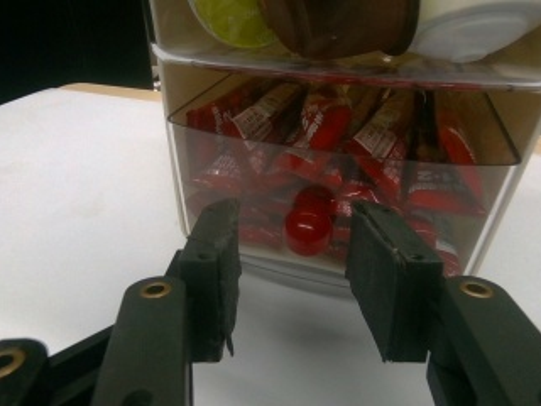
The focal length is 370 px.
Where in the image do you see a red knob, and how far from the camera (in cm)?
[308, 222], 10.1 cm

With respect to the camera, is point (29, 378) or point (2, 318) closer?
point (29, 378)

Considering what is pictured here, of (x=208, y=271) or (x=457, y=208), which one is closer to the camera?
(x=208, y=271)

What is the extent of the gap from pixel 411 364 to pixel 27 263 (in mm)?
192

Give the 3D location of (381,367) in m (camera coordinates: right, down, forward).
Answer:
(0.043, 0.065, 0.145)

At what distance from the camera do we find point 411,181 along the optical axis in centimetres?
13.3

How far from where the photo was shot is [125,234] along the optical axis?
21.1cm

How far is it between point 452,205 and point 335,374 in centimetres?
7.7

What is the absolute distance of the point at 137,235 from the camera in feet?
0.689

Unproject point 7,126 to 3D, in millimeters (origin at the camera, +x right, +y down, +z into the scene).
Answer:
(-249, -73, 340)

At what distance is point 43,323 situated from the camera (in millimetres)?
160

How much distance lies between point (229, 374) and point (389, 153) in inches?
4.07

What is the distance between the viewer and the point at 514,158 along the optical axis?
11.5 centimetres

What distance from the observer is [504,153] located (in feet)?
0.387

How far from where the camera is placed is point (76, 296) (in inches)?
6.79

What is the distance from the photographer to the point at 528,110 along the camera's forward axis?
0.109 m

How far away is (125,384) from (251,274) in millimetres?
139

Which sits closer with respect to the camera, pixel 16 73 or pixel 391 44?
pixel 391 44
